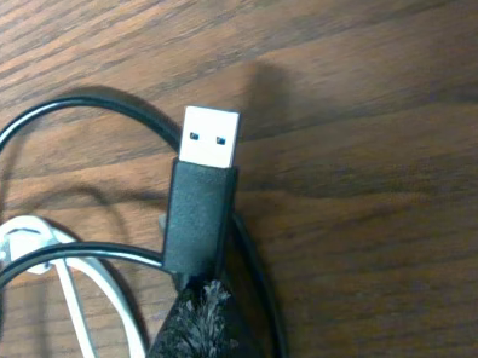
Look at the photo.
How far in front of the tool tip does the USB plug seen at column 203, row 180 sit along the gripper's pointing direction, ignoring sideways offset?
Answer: 0.4 in
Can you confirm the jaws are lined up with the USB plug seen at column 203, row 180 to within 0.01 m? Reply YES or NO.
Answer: NO
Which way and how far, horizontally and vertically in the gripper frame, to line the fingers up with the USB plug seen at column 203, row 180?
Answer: right by 0.1 in, up by 1.4 in
